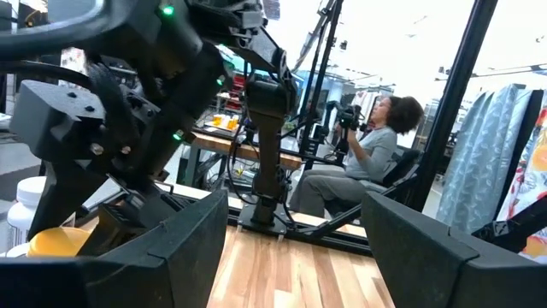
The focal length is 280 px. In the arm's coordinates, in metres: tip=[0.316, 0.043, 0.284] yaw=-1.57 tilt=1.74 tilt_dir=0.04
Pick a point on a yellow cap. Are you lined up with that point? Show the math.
Yellow cap: pixel (52, 247)
Where the gripper would land if lowered straight down: below the picture
Error right in the picture ≈ -0.171 m
Error up in the picture ≈ 0.100 m
Picture right, in the arm's axes = (cos(yaw), sin(yaw)) = (cos(-1.57), sin(-1.57)) = (0.001, -1.000)
Picture up, in the arm's axes = (-sin(yaw), cos(yaw)) = (1.000, 0.001)
Move = error right × picture right + error up × picture up = -0.171 × (0.001, -1.000) + 0.100 × (1.000, 0.001) = (0.100, 0.171) m
New position = tip + move = (0.316, 0.043) + (0.100, 0.171) = (0.416, 0.214) m
Distance to move = √(0.100² + 0.171²) = 0.198 m
Lined up (within 0.02 m)? 0.198 ≥ 0.02, so no
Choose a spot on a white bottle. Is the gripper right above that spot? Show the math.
White bottle: pixel (31, 186)
Where the gripper would land if lowered straight down: below the picture
Error right in the picture ≈ -0.280 m
Error up in the picture ≈ 0.203 m
Picture right, in the arm's axes = (cos(yaw), sin(yaw)) = (cos(-1.57), sin(-1.57)) = (0.001, -1.000)
Picture up, in the arm's axes = (-sin(yaw), cos(yaw)) = (1.000, 0.001)
Move = error right × picture right + error up × picture up = -0.280 × (0.001, -1.000) + 0.203 × (1.000, 0.001) = (0.203, 0.280) m
New position = tip + move = (0.316, 0.043) + (0.203, 0.280) = (0.519, 0.323) m
Distance to move = √(0.203² + 0.280²) = 0.346 m
Lined up (within 0.02 m)? 0.346 ≥ 0.02, so no
